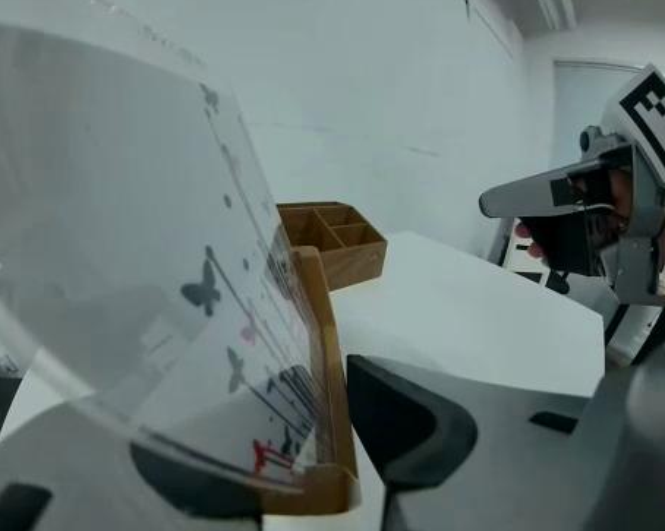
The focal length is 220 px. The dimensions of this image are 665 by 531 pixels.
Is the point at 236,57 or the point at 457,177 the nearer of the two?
the point at 236,57

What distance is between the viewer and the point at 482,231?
1649 millimetres

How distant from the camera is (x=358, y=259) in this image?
36.4 centimetres

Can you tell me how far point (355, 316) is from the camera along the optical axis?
31.4 cm

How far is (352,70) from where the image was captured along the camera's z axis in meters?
0.588

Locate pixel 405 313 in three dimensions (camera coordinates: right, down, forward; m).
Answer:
(0.111, 0.074, 0.334)

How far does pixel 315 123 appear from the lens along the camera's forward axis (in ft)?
1.982

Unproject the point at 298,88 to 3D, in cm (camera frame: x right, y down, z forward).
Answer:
(-8.8, -51.9, 52.8)

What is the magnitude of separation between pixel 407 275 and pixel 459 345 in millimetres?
191

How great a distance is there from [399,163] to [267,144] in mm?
561

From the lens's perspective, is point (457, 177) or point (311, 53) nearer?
point (311, 53)

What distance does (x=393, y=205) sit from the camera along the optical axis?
93.3cm

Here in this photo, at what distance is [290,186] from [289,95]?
274 millimetres

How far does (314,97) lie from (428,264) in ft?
1.903

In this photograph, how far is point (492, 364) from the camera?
249 millimetres

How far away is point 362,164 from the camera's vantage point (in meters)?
0.762

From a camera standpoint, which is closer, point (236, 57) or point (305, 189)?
point (236, 57)

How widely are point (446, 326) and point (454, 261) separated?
0.300m

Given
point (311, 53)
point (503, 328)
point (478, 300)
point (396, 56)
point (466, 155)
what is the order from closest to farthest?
point (503, 328) → point (478, 300) → point (311, 53) → point (396, 56) → point (466, 155)

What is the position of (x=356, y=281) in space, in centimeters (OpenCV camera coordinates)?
(4.2, 2.8, 38.7)

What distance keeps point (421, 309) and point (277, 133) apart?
0.576 metres

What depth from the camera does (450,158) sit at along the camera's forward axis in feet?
3.444

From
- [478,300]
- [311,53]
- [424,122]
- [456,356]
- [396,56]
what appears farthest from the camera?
[424,122]
